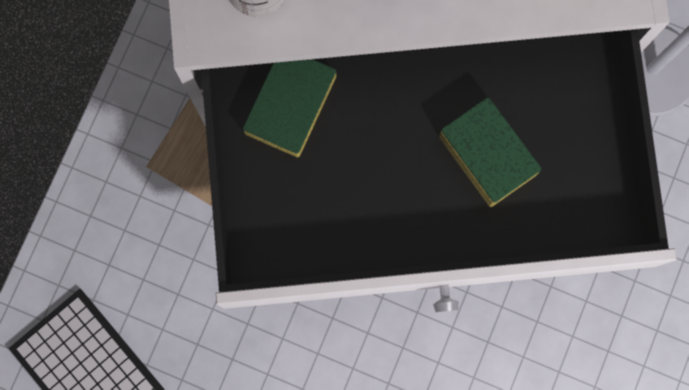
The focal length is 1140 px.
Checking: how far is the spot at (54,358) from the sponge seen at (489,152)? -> The spot at (54,358) and the sponge seen at (489,152) are 0.74 m apart.
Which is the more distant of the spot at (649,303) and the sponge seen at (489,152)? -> Depth comparison of the spot at (649,303) and the sponge seen at (489,152): the farther is the spot at (649,303).
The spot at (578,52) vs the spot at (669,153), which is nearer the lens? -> Of the two, the spot at (578,52) and the spot at (669,153), the one nearest the camera is the spot at (578,52).
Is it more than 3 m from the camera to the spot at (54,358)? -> no
